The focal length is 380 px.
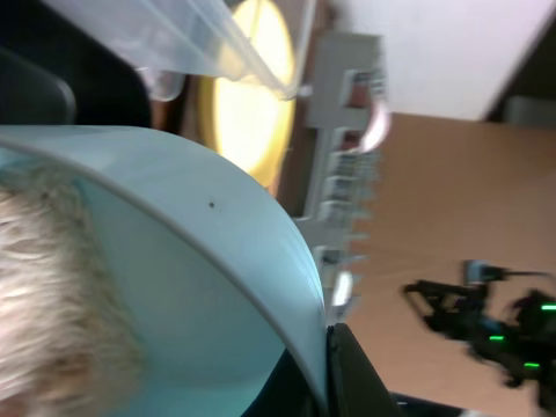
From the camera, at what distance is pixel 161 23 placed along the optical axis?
167 millimetres

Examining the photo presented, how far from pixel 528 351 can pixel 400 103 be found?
28.49 inches

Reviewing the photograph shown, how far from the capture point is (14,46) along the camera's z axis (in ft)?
0.56

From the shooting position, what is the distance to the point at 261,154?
44.1cm

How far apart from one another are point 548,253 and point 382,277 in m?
0.45

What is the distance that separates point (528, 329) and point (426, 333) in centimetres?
56.5

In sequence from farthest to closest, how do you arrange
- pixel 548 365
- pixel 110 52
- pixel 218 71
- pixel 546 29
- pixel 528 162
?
pixel 528 162 → pixel 546 29 → pixel 548 365 → pixel 218 71 → pixel 110 52

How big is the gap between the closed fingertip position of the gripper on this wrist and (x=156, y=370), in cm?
8.4

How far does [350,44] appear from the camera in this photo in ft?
1.96

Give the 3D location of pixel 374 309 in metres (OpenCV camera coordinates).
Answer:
(0.283, 0.296, 1.075)

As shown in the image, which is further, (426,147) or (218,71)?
(426,147)

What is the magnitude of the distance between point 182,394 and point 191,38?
15.0 cm

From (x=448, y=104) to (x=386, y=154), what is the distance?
0.22 meters

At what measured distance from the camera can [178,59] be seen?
207 mm

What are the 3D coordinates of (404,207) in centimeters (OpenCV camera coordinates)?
(37.2, -0.2, 106.9)

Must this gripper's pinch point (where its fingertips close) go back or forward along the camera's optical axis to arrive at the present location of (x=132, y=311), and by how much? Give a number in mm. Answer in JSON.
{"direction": "forward", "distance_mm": 51}

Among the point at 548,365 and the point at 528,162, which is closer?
the point at 548,365

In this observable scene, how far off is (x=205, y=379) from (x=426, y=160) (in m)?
1.04

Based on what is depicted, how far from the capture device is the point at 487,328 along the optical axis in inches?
19.81

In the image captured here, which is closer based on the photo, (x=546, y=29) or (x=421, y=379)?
(x=546, y=29)

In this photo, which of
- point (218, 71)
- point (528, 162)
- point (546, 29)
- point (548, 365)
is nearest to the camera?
point (218, 71)

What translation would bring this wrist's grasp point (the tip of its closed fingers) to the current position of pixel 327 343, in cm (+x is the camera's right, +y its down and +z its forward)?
(0.1, -0.5, -1.6)

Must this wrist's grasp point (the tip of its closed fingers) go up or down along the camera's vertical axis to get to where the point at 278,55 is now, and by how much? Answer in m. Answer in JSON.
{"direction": "up", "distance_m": 0.126}

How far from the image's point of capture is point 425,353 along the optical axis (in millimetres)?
1026

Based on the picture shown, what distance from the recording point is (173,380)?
15.1cm

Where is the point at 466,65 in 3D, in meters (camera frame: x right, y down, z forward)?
(0.399, -0.304, 0.758)

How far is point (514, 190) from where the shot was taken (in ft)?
3.22
